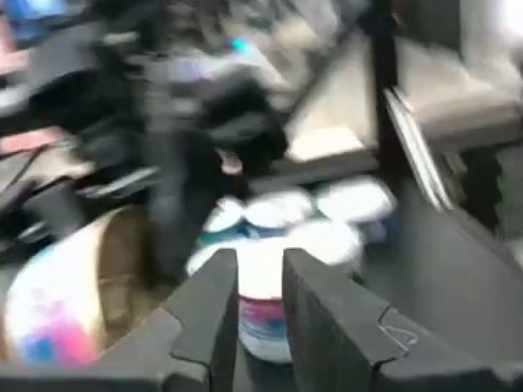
(1) How long is a straight line from the fingertips to the silver-lidded can at (282,209)? [m] Number only.
Solution: 0.45
(2) Does aligning the hand with the blue-labelled can at (356,201) involve moving right? Answer yes or no.
Solution: Yes.
(3) The blue-labelled can at (356,201): how far in front of the fingers, along the direction the hand points? [m] Number only.
Solution: 0.40
